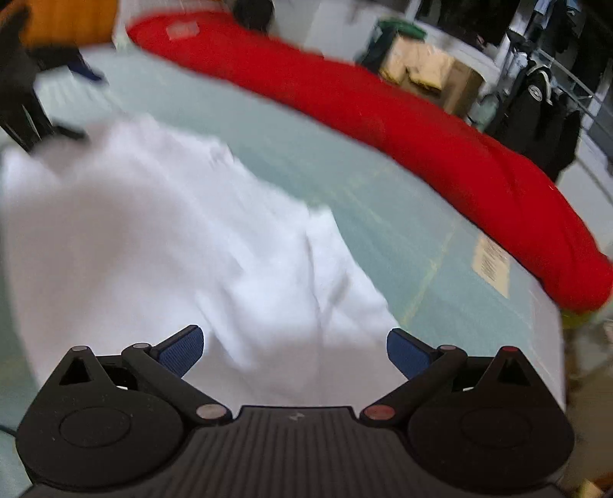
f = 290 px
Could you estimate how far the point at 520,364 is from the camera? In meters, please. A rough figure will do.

0.06 meters

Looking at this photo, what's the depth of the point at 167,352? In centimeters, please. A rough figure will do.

9 centimeters

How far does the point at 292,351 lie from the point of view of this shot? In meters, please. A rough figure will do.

0.20 meters

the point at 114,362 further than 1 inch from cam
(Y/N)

Y

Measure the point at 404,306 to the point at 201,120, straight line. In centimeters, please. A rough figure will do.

55 centimeters

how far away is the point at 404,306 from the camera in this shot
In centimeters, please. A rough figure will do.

26 centimeters

